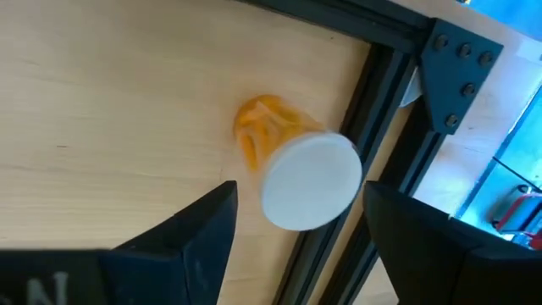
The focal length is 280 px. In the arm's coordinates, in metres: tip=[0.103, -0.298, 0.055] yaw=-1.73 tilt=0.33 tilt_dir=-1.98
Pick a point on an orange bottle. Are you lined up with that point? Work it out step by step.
Orange bottle: at (291, 174)
Spot straight below the gripper: (297, 197)
Error right in the picture ≈ -0.004 m
Error up in the picture ≈ 0.012 m
Picture right, in the arm's axes = (cos(yaw), sin(yaw)) = (cos(-1.73), sin(-1.73)) = (-0.159, -0.987)
Picture up, in the arm's axes = (-sin(yaw), cos(yaw)) = (0.987, -0.159)
Move = error right × picture right + error up × picture up = -0.004 × (-0.159, -0.987) + 0.012 × (0.987, -0.159) = (0.012, 0.002) m
Target = tip + move = (0.103, -0.298) + (0.012, 0.002) = (0.115, -0.296) m
Distance to move = √(0.012² + 0.002²) = 0.012 m
Lined up (within 0.02 m)? 0.012 < 0.02, so yes
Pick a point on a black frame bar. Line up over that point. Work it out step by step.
Black frame bar: at (384, 109)
Spot straight below the gripper: (297, 197)
Error right in the picture ≈ 0.077 m
Error up in the picture ≈ 0.015 m
Picture right, in the arm's axes = (cos(yaw), sin(yaw)) = (cos(-1.73), sin(-1.73)) = (-0.159, -0.987)
Picture up, in the arm's axes = (-sin(yaw), cos(yaw)) = (0.987, -0.159)
Move = error right × picture right + error up × picture up = 0.077 × (-0.159, -0.987) + 0.015 × (0.987, -0.159) = (0.003, -0.078) m
Target = tip + move = (0.103, -0.298) + (0.003, -0.078) = (0.106, -0.376) m
Distance to move = √(0.003² + (-0.078)²) = 0.078 m
Lined up before moving (within 0.02 m)? 0.078 ≥ 0.02, so no
